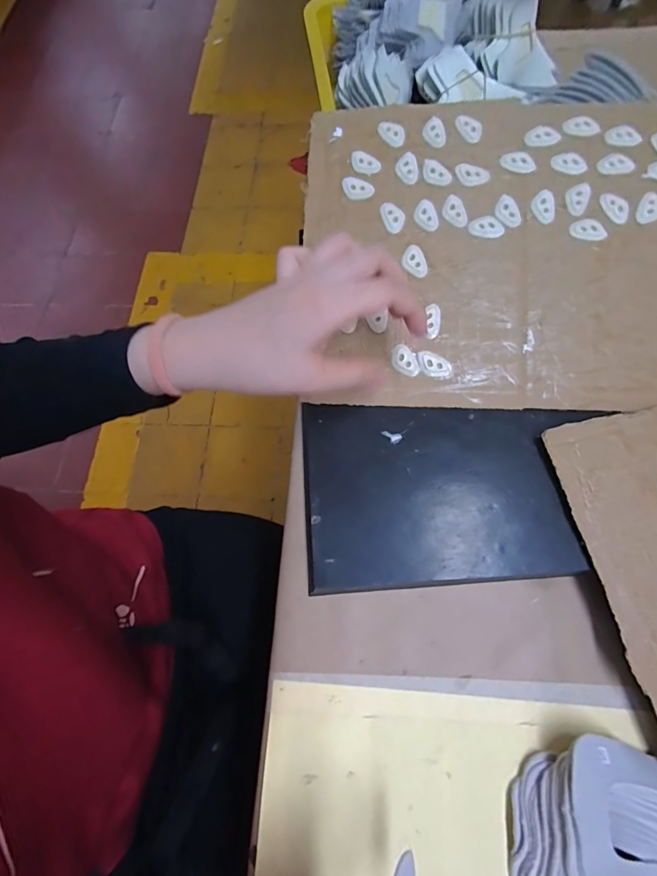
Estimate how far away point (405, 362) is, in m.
0.314
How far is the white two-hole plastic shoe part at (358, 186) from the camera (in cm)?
34.2
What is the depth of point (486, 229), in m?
0.323
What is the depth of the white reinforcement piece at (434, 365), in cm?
31.7
